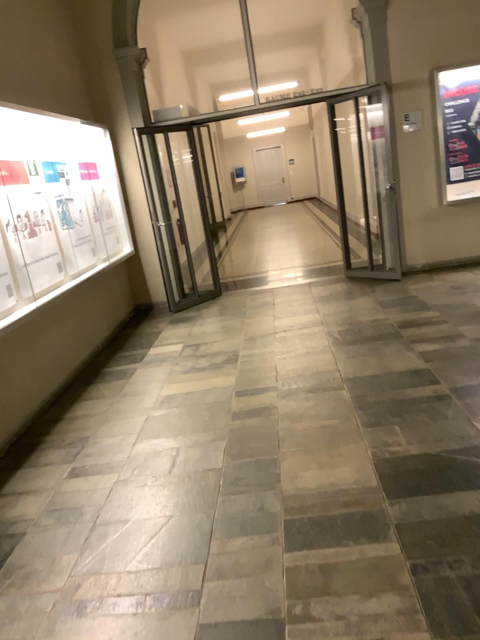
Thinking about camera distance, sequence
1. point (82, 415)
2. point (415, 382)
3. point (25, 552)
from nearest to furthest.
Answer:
point (25, 552) → point (415, 382) → point (82, 415)

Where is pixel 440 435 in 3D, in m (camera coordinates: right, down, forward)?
(1.04, 0.63, 2.76)

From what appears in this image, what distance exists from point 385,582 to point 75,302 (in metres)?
3.59

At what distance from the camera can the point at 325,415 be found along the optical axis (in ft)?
10.5

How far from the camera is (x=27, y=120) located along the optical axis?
14.2 ft

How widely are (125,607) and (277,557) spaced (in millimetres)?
599

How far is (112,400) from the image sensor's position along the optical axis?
3.99m

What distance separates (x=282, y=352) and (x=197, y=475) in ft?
5.76

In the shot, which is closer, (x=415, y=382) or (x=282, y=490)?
(x=282, y=490)

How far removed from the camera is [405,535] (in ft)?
6.90

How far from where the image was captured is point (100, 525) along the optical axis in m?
2.50

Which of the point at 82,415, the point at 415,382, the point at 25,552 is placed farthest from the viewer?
the point at 82,415

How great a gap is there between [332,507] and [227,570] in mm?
547

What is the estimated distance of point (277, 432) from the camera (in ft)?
10.2

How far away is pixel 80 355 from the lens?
4.70 m

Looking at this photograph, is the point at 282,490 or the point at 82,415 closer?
the point at 282,490

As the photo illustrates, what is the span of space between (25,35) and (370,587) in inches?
184

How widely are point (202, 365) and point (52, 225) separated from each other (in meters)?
1.72

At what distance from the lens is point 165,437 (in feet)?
10.7

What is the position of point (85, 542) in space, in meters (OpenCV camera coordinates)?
(-0.69, 1.02, 2.39)

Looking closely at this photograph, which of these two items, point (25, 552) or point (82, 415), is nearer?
point (25, 552)

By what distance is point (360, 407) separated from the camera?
322 centimetres

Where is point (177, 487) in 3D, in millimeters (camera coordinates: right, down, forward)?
(-310, 882, 2707)
